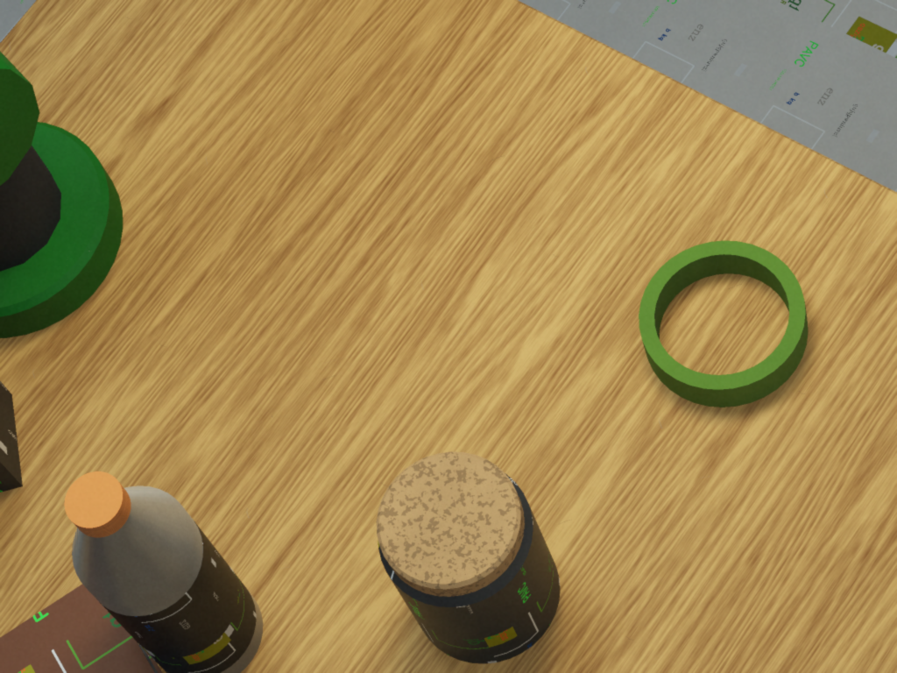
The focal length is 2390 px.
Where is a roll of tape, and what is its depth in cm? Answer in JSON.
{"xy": [709, 265], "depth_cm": 137.6}
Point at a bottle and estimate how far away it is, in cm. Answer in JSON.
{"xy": [161, 577], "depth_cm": 121.0}
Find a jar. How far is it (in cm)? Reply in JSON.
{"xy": [468, 557], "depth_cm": 121.2}
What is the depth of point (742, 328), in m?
1.368
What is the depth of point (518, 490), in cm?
124.3
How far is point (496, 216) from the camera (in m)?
1.433
